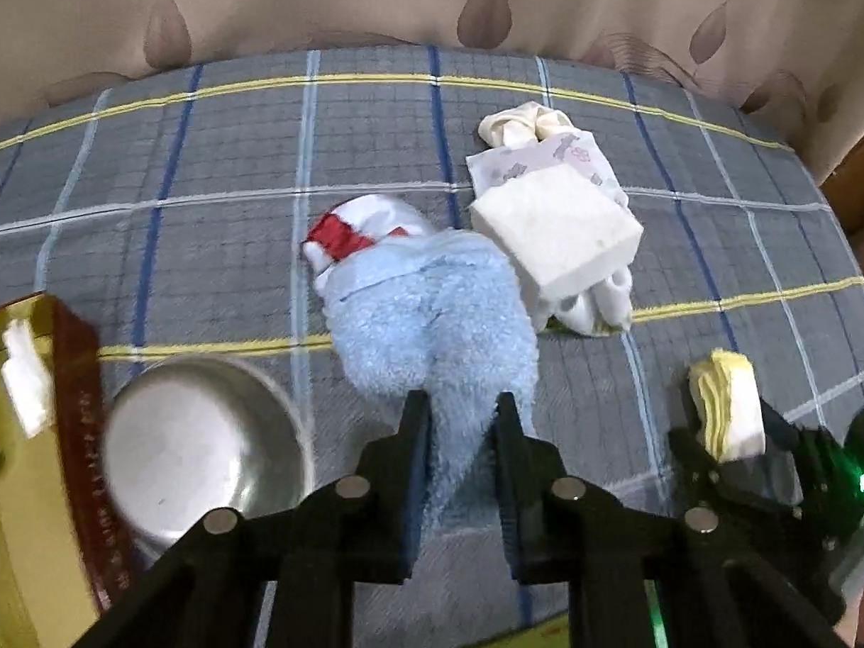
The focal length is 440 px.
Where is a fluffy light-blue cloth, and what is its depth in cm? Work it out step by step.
Position in the image: (438, 322)
Edges: (375, 397), (536, 345)
Span in the image = sqrt((536 - 375)**2 + (397 - 345)**2) = 169 px
Actual span ~ 5.5 cm
Distance from the camera = focal length * actual span / span in the image = 440 * 5.5 / 169 = 14.3 cm
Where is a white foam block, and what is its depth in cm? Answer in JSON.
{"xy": [559, 237], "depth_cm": 20.6}
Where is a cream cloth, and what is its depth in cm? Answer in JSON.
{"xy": [523, 124], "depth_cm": 31.1}
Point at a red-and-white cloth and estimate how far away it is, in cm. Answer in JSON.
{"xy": [353, 234], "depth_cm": 23.8}
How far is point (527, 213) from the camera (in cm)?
21.6
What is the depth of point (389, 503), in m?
0.07
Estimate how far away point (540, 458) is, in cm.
9.1
